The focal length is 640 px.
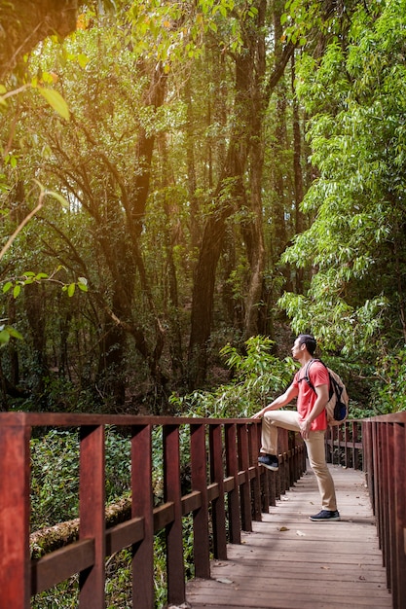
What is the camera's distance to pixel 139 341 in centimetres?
1586

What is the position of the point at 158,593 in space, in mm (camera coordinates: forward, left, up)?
(5418, 381, -2465)

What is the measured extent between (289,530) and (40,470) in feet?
15.8

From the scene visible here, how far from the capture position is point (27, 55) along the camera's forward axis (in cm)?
342

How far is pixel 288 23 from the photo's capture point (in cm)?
1823

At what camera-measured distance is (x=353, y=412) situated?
15.7 meters

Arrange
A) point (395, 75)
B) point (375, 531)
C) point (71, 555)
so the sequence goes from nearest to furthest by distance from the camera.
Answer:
point (71, 555) < point (375, 531) < point (395, 75)

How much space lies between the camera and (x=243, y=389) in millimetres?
10297

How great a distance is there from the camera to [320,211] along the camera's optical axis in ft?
40.6

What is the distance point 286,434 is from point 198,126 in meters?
12.4

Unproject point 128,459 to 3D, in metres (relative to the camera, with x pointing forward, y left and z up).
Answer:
(10.30, 1.21, -2.51)

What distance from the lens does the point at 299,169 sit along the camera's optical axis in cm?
2395

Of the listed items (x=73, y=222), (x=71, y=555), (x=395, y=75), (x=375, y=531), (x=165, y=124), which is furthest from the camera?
(x=73, y=222)

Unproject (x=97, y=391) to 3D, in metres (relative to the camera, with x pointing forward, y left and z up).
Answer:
(16.25, 2.68, -2.22)

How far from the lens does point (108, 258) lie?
50.4ft

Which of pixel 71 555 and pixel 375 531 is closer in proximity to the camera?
pixel 71 555

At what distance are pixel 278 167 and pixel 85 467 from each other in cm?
2374

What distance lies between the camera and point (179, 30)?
25.0ft

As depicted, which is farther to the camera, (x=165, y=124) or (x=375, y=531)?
(x=165, y=124)

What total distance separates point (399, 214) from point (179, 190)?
8078 mm

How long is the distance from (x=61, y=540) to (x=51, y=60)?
8309mm

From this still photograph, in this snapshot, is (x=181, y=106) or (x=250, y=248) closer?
(x=181, y=106)

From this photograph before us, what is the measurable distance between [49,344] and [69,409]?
5.46 meters
